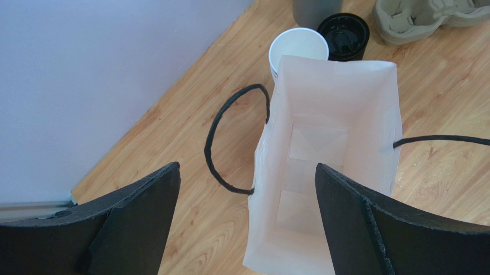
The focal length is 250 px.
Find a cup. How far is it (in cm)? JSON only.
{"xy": [300, 42], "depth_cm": 38.1}
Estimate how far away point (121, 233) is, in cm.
8.1
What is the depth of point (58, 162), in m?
0.503
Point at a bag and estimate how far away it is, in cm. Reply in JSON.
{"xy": [332, 126], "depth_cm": 49.1}
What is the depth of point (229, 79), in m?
0.564
